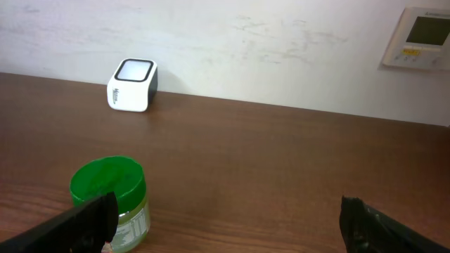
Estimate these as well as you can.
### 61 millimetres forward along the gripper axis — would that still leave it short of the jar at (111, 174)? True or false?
True.

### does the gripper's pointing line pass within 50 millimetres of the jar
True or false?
False.

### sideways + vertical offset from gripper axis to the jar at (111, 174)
110 millimetres left, 64 millimetres down.

